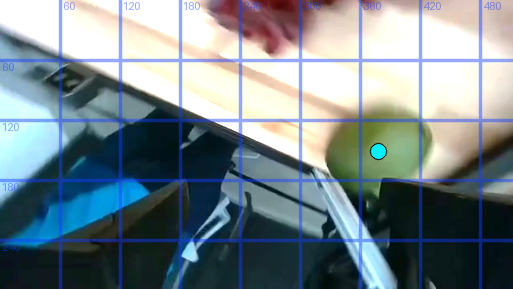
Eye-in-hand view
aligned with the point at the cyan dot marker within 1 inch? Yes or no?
no
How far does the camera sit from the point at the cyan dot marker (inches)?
The point at the cyan dot marker has a depth from the camera of 7.6 inches.
